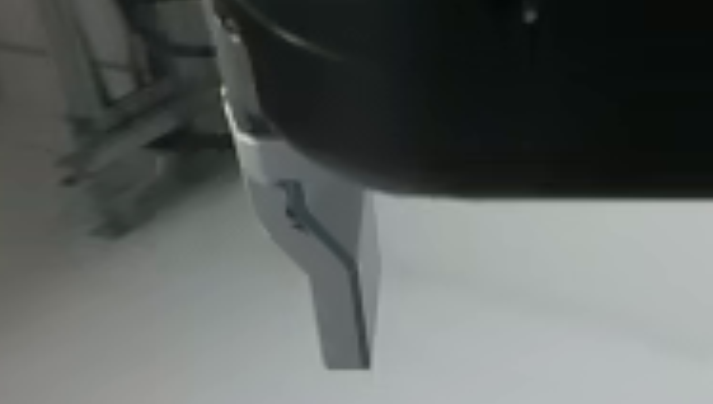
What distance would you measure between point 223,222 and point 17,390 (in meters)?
0.489

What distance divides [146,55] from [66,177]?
283mm

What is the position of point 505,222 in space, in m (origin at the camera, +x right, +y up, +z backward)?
(0.216, -0.030, -1.675)

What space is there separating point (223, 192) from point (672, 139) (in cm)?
212.9

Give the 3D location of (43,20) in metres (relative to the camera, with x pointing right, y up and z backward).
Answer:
(-0.491, 0.285, -1.940)

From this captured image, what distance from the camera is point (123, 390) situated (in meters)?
1.727

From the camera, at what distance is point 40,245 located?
2.132 meters

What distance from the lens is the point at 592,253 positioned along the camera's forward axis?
62.98 inches

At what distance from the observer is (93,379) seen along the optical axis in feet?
5.791

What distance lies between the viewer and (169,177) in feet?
7.294

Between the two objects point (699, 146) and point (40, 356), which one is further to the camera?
point (40, 356)

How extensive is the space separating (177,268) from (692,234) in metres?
0.899

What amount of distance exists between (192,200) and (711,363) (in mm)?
1039

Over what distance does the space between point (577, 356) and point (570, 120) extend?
1573 mm

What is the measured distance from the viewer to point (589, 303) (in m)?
1.652

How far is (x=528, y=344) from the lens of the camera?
1657 millimetres

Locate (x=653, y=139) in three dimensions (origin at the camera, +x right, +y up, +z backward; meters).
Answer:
(0.023, 0.005, -0.089)

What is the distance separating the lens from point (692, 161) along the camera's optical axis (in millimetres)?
91

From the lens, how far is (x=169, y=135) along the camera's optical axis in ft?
7.160

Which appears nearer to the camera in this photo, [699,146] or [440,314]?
[699,146]
